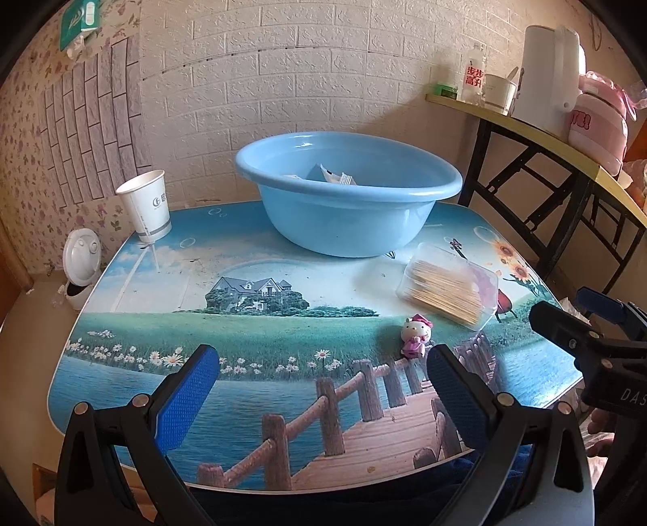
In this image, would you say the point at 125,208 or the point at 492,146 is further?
the point at 492,146

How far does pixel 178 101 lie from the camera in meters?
0.513

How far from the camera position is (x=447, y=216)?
1.164 feet

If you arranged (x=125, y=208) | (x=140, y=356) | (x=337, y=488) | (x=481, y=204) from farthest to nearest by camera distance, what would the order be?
(x=481, y=204), (x=125, y=208), (x=140, y=356), (x=337, y=488)

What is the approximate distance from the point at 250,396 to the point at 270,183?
15.4cm

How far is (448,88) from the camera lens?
0.497 meters

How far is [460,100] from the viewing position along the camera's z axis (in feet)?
1.694

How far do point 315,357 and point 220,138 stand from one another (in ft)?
2.346

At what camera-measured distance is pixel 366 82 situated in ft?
1.776

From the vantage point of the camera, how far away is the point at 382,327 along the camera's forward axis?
0.638ft

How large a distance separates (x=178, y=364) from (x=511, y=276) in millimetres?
370

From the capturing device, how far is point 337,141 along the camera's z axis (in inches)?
13.73

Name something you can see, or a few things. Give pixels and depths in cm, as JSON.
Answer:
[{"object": "paper cup", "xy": [146, 206], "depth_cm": 24.7}, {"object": "basin", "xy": [348, 227], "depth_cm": 21.1}]

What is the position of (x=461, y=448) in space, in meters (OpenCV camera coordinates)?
(0.092, 0.116, 0.116)

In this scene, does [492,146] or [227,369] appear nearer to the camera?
[227,369]

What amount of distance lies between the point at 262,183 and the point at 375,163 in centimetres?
23.4

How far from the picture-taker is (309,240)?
23.8 centimetres

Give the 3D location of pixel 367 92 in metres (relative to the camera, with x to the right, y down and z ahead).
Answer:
(0.127, -0.518, 0.564)
